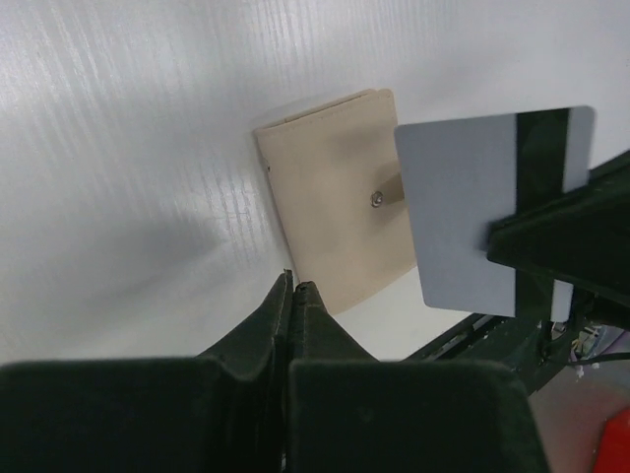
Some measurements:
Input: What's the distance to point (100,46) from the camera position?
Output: 0.138 meters
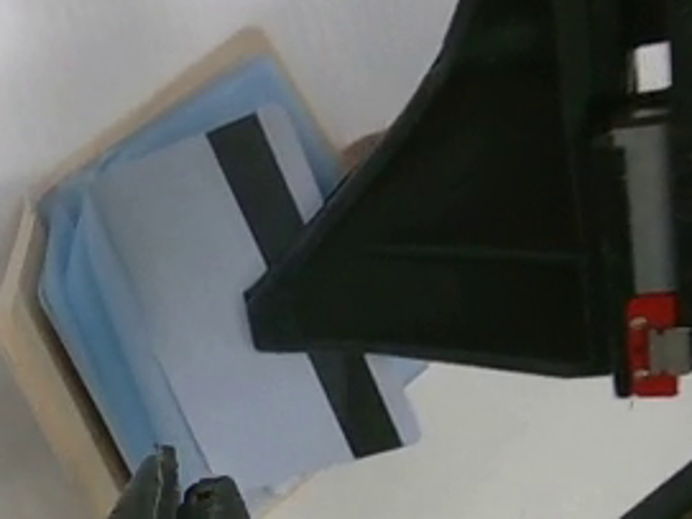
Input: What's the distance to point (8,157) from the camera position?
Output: 0.222 meters
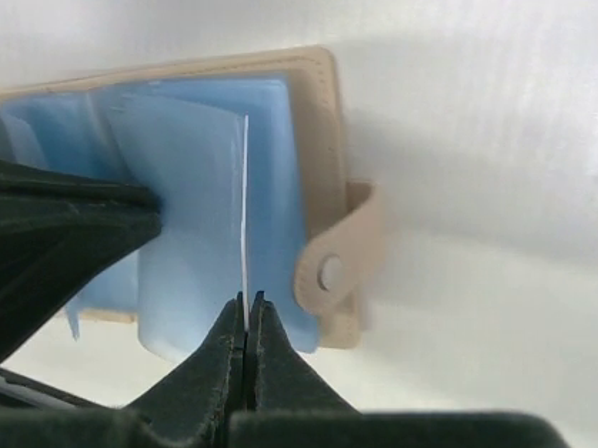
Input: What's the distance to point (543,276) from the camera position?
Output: 0.176 meters
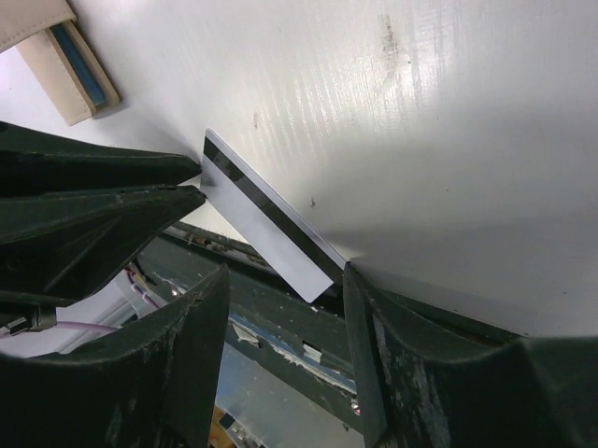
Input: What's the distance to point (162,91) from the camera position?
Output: 0.164 meters
